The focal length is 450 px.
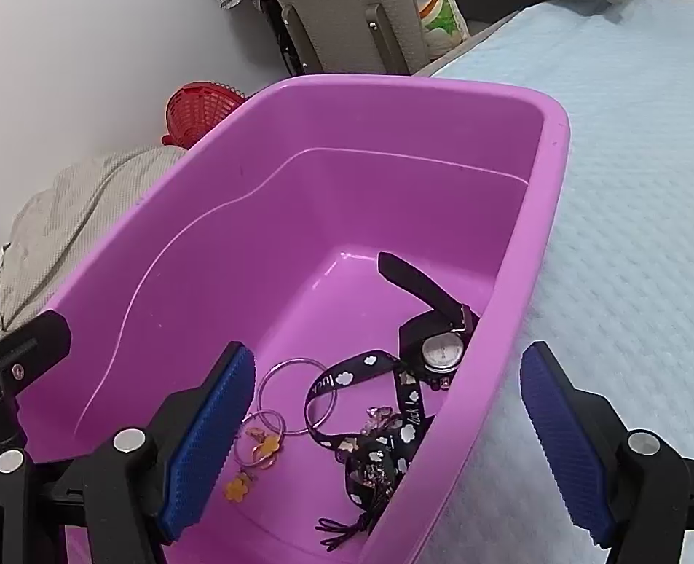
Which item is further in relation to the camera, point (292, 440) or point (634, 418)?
point (292, 440)

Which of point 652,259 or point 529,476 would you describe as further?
point 652,259

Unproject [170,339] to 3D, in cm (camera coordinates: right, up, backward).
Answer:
(-13.5, -4.5, -32.3)

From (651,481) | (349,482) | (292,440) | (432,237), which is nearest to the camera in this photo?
(651,481)

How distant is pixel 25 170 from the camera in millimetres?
930

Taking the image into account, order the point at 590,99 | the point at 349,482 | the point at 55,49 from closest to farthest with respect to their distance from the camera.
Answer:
the point at 349,482 → the point at 590,99 → the point at 55,49

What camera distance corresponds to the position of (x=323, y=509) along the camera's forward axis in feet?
0.998

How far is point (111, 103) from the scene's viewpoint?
1.029 m

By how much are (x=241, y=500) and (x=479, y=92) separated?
1.156ft

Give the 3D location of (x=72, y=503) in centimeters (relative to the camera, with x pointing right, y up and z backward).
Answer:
(-5.6, -4.5, -7.0)

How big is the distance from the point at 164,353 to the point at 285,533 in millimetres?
163

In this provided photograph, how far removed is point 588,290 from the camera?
35.6 cm

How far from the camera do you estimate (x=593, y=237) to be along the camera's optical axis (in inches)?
15.25

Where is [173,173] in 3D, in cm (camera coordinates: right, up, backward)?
(-12.5, 7.5, -29.7)

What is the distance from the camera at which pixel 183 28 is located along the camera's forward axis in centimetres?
106.4

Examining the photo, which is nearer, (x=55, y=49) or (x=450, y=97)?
(x=450, y=97)

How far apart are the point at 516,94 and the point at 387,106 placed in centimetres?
10.1

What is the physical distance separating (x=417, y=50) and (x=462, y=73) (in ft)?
0.642

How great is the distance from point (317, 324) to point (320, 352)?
0.030 metres

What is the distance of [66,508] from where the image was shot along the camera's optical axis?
70 mm

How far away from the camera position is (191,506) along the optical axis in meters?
0.079

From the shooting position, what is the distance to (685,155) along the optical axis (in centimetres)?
41.5

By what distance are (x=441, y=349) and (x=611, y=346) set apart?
0.474 ft
